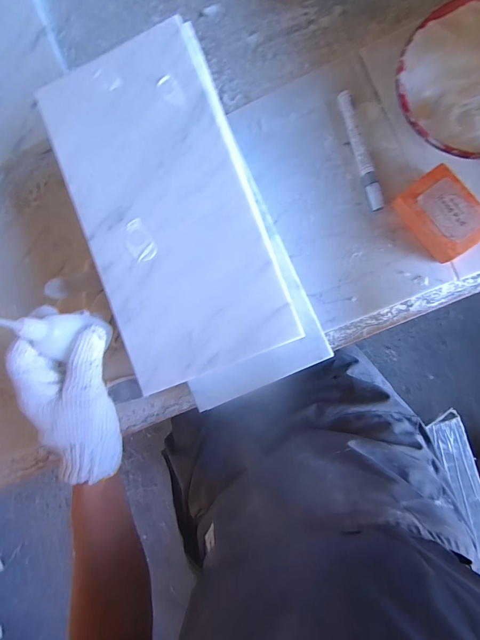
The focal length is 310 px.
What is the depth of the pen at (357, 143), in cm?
37.1
